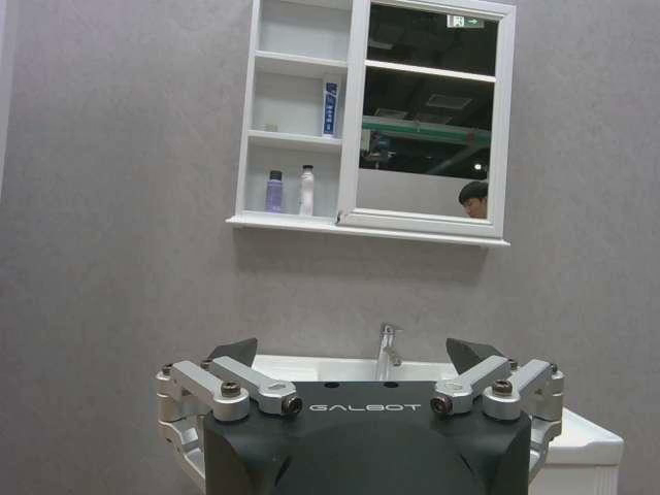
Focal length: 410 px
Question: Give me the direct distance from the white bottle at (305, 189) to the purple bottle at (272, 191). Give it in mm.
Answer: 93 mm or so.

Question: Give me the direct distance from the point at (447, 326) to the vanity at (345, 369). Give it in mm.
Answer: 343 mm or so.

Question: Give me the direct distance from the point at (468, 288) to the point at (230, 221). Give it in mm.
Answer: 748 mm or so.

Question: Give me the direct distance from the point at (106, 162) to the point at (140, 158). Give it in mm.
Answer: 96 mm or so.

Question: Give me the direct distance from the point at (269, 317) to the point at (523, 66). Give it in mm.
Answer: 1127 mm or so.

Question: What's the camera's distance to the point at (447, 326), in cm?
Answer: Depth: 125.6 cm.

